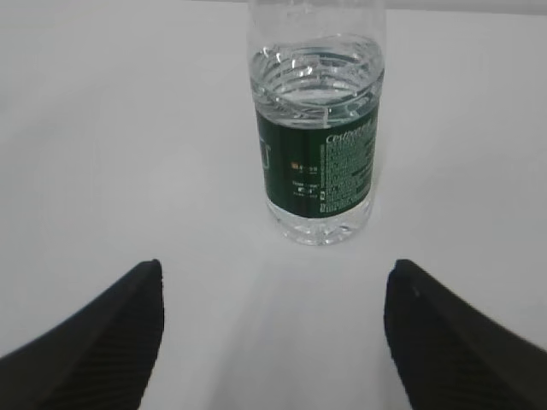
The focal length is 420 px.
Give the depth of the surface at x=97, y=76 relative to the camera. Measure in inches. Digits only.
15.6

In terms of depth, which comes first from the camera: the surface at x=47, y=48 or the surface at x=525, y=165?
surface at x=525, y=165

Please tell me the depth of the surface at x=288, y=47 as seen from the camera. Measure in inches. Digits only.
6.6

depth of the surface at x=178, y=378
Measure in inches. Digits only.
7.2

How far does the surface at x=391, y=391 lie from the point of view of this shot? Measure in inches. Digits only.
6.8

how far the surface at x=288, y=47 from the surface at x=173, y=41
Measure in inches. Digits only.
12.1

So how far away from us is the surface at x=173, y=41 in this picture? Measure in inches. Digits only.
17.3

